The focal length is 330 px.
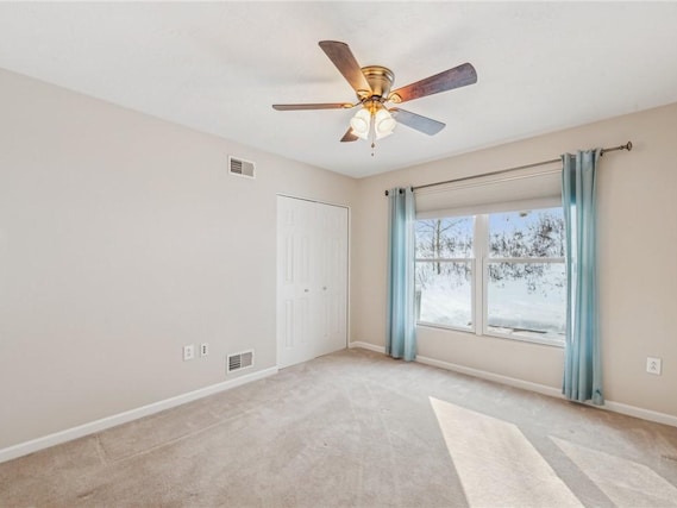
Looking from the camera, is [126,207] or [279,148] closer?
[126,207]

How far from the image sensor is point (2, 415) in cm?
217

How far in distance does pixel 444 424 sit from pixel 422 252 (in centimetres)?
208

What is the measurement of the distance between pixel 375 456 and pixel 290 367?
1.92 meters

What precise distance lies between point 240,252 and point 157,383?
1.36 metres

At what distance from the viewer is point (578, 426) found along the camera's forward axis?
2424mm

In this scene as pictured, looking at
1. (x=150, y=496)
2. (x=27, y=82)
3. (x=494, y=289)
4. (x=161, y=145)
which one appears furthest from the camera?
(x=494, y=289)

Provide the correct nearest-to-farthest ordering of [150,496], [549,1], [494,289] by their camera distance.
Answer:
[549,1] → [150,496] → [494,289]

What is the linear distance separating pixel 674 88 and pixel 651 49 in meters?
0.70

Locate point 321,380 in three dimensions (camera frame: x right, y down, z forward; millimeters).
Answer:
(-166, 1317, 3442)

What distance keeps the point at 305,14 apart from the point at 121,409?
3011mm

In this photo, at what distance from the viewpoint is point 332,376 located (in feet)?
11.6

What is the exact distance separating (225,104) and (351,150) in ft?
4.71

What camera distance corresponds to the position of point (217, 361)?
3.23 metres

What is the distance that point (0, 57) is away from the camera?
2083 millimetres

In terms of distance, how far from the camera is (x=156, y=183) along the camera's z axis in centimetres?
285

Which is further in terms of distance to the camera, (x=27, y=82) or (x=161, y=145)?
(x=161, y=145)

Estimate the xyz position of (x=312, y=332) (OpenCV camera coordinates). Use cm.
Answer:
(-32, 100, 421)

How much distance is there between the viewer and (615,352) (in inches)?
104

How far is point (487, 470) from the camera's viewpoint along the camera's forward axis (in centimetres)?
196

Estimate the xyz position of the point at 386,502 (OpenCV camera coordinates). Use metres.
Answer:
(0.25, 1.30, 1.71)

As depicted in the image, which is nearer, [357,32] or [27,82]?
[357,32]

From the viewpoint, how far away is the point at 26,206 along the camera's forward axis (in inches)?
89.2
